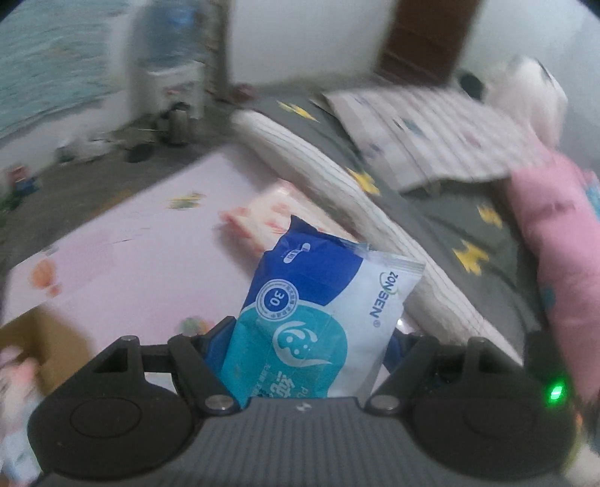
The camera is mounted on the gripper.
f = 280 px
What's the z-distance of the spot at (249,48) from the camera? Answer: ~53.6 inches
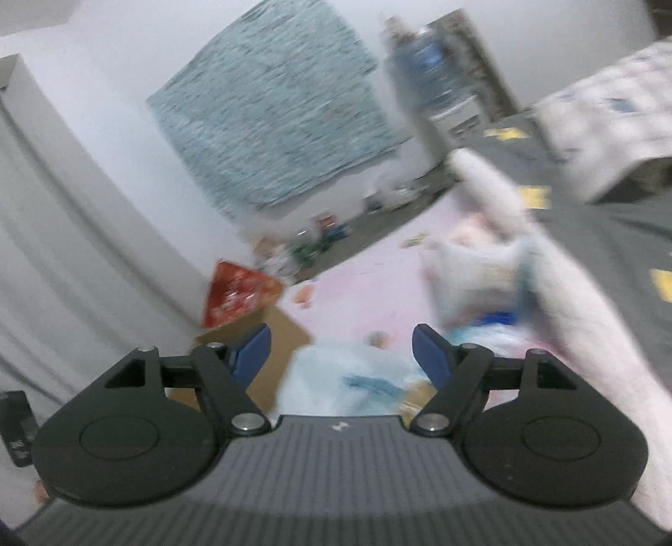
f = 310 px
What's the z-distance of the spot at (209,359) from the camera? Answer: ~3.4 inches
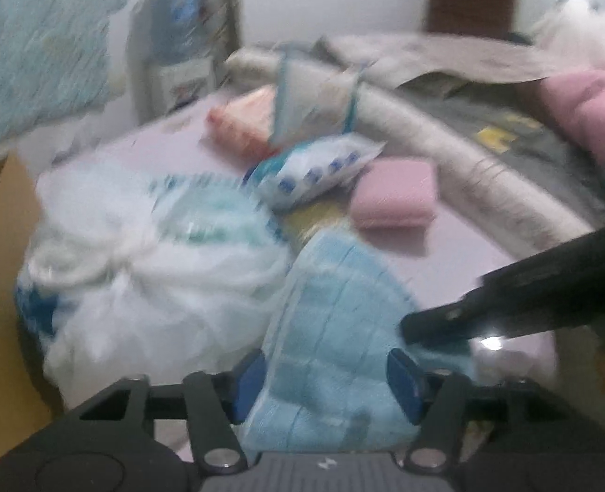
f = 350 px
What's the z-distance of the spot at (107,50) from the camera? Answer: ~51.1 inches
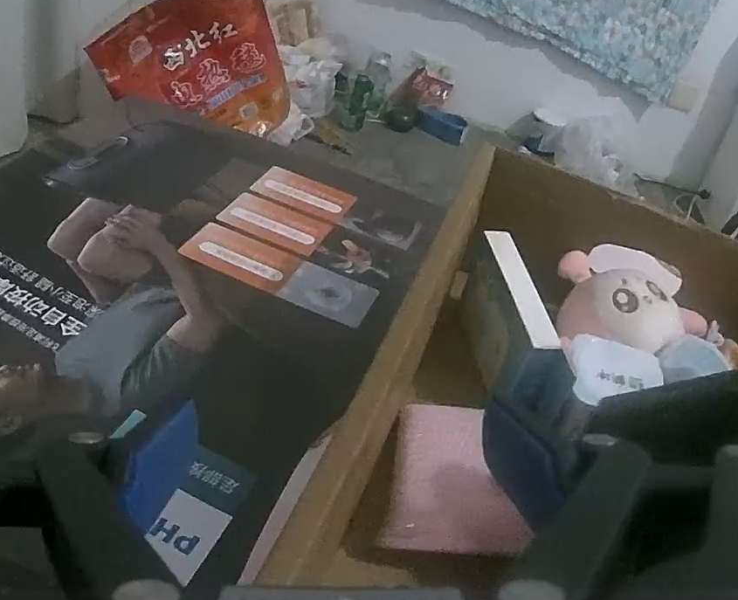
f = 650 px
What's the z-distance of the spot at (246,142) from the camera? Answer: ~27.5 inches
